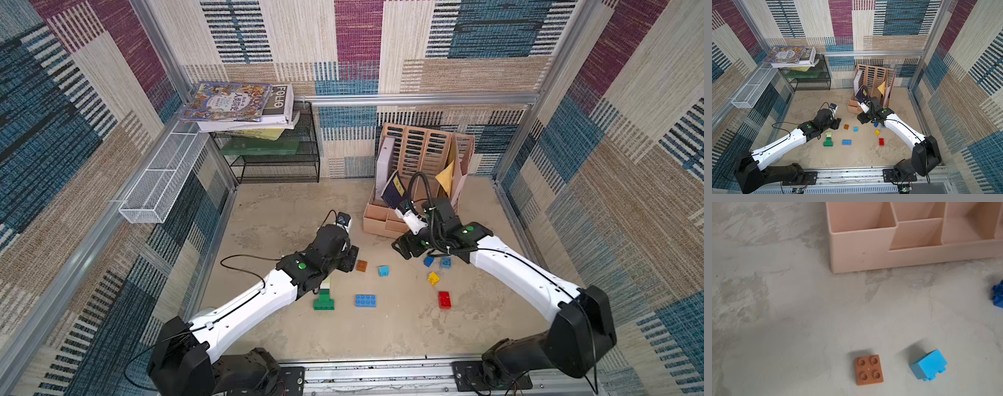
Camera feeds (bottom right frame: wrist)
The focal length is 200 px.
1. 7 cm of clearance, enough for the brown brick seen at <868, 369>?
Yes.
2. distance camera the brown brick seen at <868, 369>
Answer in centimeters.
24.2 cm, roughly.
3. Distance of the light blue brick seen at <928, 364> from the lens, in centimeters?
It's roughly 23.3 cm from the lens.
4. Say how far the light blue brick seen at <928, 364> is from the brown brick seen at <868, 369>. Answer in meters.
I'd say 0.071 m.
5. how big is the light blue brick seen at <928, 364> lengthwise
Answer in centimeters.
I'd put the light blue brick seen at <928, 364> at 4.0 cm.
